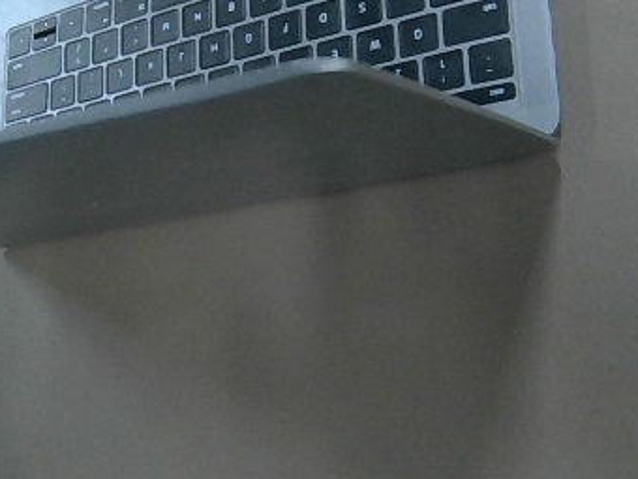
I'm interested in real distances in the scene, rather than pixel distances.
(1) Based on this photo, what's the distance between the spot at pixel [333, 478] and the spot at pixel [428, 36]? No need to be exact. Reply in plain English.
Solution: The distance from the spot at pixel [333, 478] to the spot at pixel [428, 36] is 183 mm.
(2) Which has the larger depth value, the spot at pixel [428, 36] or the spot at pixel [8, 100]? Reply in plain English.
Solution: When the spot at pixel [428, 36] and the spot at pixel [8, 100] are compared by camera distance, the farther is the spot at pixel [8, 100].
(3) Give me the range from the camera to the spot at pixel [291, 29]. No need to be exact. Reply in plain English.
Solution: From the lens, the spot at pixel [291, 29] is about 388 mm away.
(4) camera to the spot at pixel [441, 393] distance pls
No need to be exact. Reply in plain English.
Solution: In this image, the depth of the spot at pixel [441, 393] is roughly 337 mm.
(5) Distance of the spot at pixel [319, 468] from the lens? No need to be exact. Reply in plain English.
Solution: In camera coordinates, the spot at pixel [319, 468] has a depth of 354 mm.
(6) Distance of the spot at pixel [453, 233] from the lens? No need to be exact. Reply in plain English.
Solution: From the viewpoint of this photo, the spot at pixel [453, 233] is 347 mm away.
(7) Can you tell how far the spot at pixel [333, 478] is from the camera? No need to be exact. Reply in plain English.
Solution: In this image, the depth of the spot at pixel [333, 478] is roughly 350 mm.
